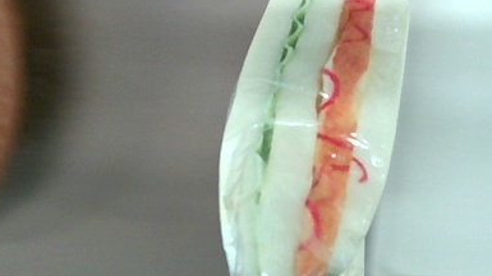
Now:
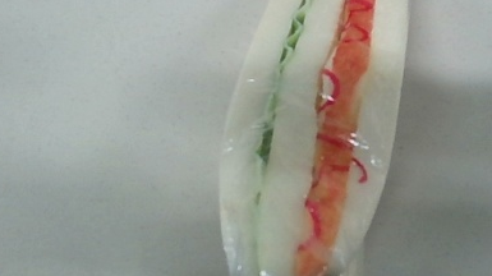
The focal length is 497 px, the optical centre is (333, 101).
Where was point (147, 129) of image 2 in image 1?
out of view
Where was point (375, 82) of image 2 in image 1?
moved
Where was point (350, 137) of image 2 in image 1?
moved
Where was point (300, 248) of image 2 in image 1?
moved
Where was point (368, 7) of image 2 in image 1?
moved
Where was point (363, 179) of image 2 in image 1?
moved
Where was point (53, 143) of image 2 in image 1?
[485, 161]
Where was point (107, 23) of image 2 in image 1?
out of view
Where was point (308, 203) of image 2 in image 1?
moved
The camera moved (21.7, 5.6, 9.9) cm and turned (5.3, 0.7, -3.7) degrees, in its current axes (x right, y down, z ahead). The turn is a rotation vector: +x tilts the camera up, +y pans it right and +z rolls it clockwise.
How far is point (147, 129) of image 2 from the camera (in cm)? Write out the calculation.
In image 1: out of view, so can't triangulate
Depth ≈ 21.8 cm
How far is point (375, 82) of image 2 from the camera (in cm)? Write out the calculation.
In image 1: it moved, so can't triangulate
Depth ≈ 13.6 cm
